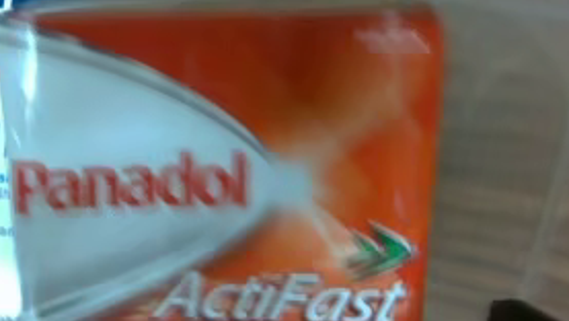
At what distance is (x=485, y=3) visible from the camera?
0.173m

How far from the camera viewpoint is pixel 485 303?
20.0cm

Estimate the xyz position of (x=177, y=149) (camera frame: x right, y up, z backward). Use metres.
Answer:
(-0.020, 0.002, -0.120)

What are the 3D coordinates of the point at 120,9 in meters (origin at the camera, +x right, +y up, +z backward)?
(-0.030, 0.028, -0.119)

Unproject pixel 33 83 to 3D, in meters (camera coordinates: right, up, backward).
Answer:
(-0.046, 0.014, -0.117)

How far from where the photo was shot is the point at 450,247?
194 mm

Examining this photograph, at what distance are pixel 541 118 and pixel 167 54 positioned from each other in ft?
0.357

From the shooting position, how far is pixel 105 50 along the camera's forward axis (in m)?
0.117

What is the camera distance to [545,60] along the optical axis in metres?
0.178

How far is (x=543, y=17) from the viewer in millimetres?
175

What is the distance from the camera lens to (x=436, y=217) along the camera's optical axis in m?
0.192

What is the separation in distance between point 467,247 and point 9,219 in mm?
122

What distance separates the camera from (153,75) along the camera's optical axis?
0.387 ft

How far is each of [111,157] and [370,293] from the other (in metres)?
0.053

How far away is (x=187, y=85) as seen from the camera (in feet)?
0.388
